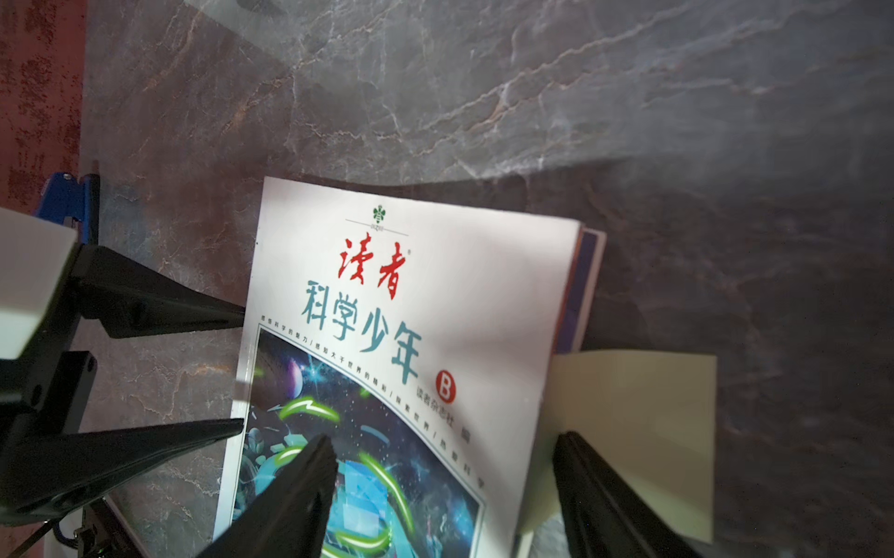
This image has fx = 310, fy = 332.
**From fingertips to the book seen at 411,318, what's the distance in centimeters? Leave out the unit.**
5.3

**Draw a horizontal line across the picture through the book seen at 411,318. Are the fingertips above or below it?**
below

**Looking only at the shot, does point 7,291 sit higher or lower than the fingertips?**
higher

